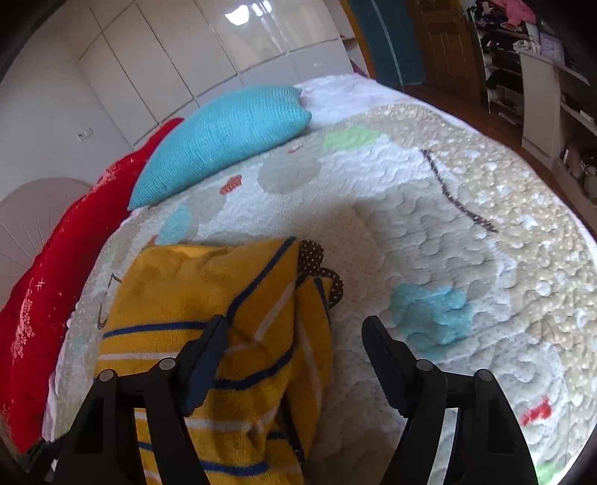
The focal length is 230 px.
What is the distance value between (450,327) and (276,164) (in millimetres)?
291

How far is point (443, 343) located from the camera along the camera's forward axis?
107mm

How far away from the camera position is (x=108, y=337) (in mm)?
129

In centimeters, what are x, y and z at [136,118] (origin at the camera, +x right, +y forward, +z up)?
(-146.7, 144.6, 128.0)

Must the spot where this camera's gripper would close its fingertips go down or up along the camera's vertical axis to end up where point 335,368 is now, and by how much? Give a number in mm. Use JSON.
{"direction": "down", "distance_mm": 32}

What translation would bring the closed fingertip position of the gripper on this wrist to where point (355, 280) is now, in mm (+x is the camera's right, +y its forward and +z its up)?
(43, 32, 20)

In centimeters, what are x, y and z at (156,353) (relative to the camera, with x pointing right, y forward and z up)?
(-8.5, 11.3, -5.9)

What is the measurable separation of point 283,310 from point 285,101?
343 mm

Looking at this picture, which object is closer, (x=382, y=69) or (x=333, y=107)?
(x=333, y=107)

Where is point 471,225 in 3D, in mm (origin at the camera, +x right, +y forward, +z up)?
(137, 138, 25)

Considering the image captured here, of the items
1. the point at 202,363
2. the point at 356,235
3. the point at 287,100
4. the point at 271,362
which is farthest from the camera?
the point at 287,100

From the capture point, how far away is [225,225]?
0.908ft

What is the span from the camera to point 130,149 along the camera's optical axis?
165.8 cm

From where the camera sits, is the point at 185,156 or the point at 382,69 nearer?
the point at 185,156

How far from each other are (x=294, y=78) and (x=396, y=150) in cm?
172.4

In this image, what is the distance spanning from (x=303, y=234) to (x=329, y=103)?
0.475m

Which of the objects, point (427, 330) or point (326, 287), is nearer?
point (427, 330)

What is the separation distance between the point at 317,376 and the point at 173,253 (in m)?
0.190

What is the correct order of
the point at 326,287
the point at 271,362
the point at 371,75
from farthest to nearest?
the point at 371,75, the point at 326,287, the point at 271,362

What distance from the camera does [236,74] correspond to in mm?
1322

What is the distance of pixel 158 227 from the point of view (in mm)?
367

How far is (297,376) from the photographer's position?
114 mm

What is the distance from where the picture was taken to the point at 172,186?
15.85 inches

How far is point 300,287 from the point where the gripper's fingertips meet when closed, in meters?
0.022

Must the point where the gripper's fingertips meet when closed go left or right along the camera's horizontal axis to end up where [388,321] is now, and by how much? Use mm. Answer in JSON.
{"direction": "right", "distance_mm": 58}

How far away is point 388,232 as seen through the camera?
171 millimetres

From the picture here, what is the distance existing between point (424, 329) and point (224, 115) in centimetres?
41.1
